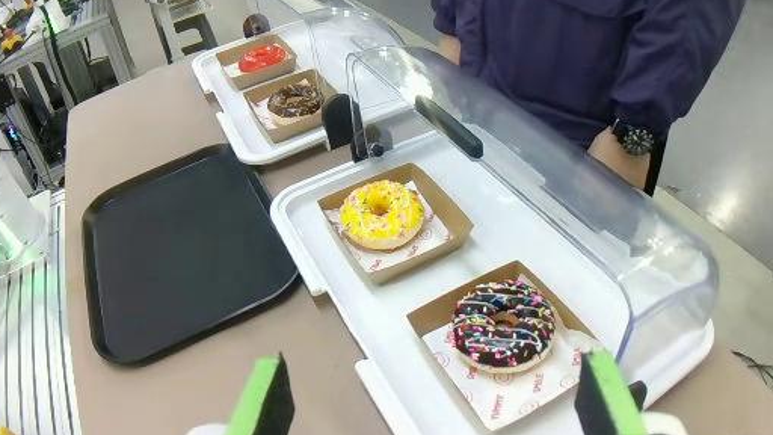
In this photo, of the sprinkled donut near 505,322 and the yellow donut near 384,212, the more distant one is the yellow donut.
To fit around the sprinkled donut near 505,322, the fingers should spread 8.8 centimetres.
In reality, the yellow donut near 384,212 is 8.9 centimetres wide.
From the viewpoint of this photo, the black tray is 63.2 centimetres away.
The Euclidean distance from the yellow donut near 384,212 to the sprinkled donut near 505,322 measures 19.8 centimetres.
